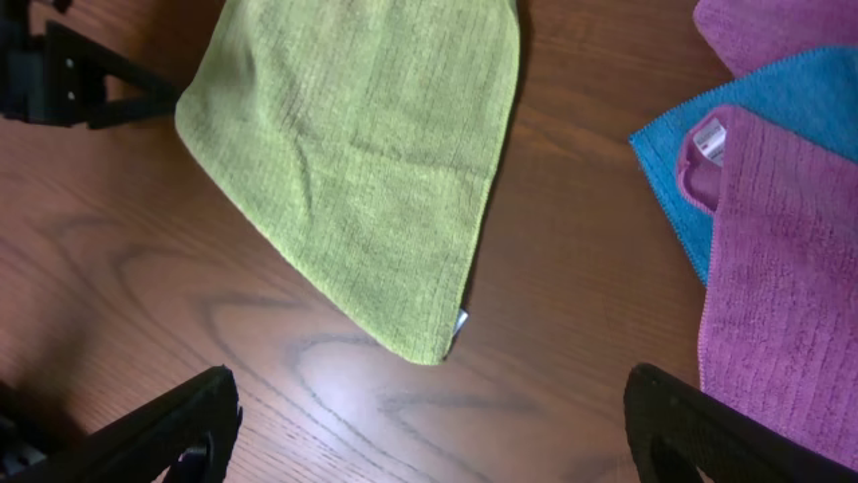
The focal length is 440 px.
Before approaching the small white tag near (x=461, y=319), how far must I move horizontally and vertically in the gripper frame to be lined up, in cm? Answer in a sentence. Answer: In the gripper's frame, pointing the fingers straight at the small white tag near (x=461, y=319) calls for a shift of 2.6 cm right and 11.9 cm down.
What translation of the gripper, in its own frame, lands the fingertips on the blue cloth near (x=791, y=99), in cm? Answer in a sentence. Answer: Using the gripper's own axes, the move from the fingertips to the blue cloth near (x=791, y=99) is 23.0 cm right, 3.8 cm up and 21.4 cm forward.
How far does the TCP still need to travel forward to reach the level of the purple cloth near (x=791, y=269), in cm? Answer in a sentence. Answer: Looking down the gripper's axis, the fingertips are behind the purple cloth near (x=791, y=269) by 15.3 cm.
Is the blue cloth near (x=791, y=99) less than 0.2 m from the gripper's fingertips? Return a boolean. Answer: False
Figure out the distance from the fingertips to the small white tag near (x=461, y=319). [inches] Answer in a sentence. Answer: Right now, the small white tag near (x=461, y=319) is 9.2 in from the gripper tips.
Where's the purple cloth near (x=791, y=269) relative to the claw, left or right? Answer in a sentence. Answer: From the hand's current position, the purple cloth near (x=791, y=269) is to the right.
